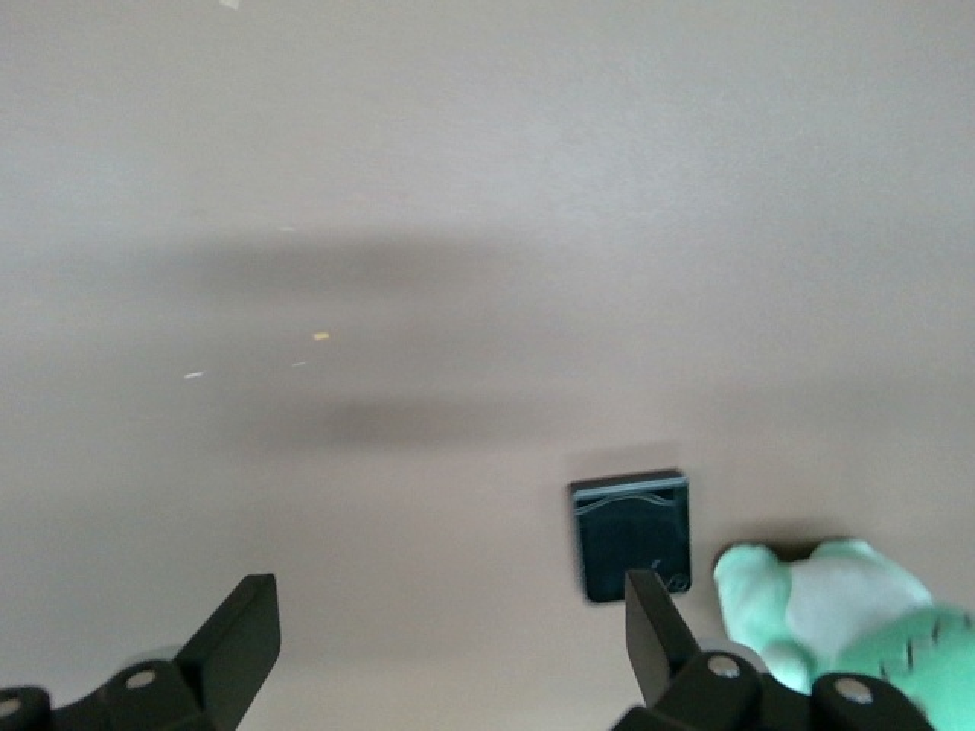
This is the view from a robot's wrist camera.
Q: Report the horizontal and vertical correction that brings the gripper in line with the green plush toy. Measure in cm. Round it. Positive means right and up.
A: 19, -8
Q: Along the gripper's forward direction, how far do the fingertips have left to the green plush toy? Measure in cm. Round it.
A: 13
